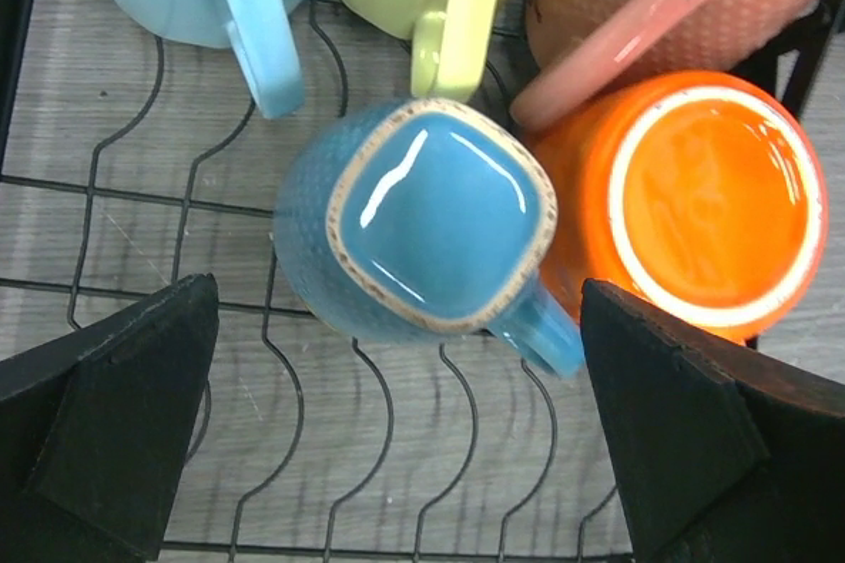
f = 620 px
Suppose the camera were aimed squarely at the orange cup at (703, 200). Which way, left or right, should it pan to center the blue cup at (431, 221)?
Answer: Left
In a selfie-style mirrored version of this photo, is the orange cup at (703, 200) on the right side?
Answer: No
